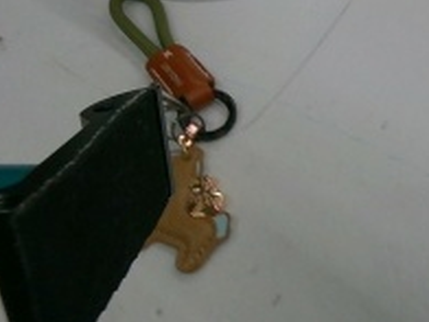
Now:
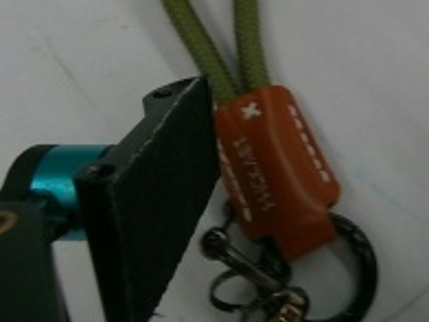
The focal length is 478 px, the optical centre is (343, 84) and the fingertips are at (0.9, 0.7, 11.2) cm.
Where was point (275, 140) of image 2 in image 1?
[181, 63]
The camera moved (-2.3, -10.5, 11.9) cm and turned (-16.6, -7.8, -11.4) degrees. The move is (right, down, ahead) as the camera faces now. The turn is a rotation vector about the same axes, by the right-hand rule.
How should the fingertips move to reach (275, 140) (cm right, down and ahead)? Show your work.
In image 1: (181, 63)
Lens distortion: small
Corrected for the turn = (181, 63) rotated by (16.6, 7.8, 11.4) degrees = (264, -105)
Shift in y = -105 − 140 = -245 px
Pixels from centre = -105 − 84 = -189 px
Depth = (focal length × move down − pixels from centre × move ahead) ÷ shift = (478 × (-10.5) − (-189) × 11.9) ÷ (-245) = (-5019 − (-2249.1)) ÷ (-245) = -2769.9 ÷ (-245) = 11.3 cm
Right of the camera = (x − centre x) × depth ÷ focal length = (275 − 343) × 11.3 ÷ 478 = -1.6 cm
Down from the camera = (y − centre y) × depth ÷ focal length = (140 − 84) × 11.3 ÷ 478 = 1.3 cm
From the fingertips = (right, down, depth) − fingertips = (-1.6, 1.3, 11.3) − (0.9, 0.7, 11.2) = (-2.5, 0.6, 0.1) cm
Between the fingers? maybe
